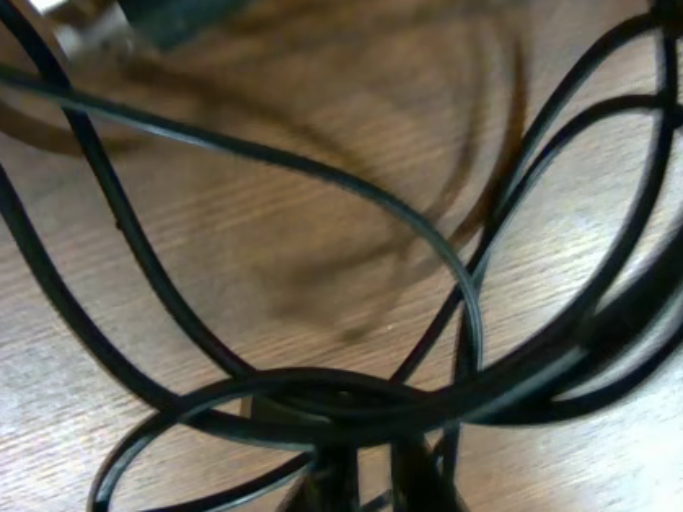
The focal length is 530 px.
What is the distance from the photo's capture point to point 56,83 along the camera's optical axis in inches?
4.26

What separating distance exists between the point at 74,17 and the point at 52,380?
8.9 centimetres

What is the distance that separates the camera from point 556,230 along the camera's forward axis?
0.139m

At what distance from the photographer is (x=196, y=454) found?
0.523 feet

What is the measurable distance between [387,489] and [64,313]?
11.7cm

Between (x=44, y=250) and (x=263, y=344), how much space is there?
0.056 m

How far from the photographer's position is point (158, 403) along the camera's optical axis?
143 mm

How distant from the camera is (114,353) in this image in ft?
0.446

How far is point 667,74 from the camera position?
0.122m

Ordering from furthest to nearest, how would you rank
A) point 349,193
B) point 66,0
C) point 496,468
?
point 496,468 > point 349,193 > point 66,0

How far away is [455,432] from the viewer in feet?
0.555

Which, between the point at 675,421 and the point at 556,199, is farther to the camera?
the point at 675,421

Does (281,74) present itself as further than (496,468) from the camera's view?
No

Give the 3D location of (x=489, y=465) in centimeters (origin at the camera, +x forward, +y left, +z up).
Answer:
(18.2, -5.2, -7.4)

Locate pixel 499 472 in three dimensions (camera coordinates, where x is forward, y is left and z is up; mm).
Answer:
(184, -57, -77)

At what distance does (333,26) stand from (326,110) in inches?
0.67

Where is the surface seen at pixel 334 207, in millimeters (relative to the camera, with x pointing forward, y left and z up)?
(129, 1, 12)

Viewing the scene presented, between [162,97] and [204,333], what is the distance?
0.191 ft

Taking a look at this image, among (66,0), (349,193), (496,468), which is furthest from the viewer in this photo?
(496,468)

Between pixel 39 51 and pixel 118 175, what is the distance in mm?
27

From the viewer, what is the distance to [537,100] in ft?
0.400

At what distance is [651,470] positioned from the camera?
0.197 metres
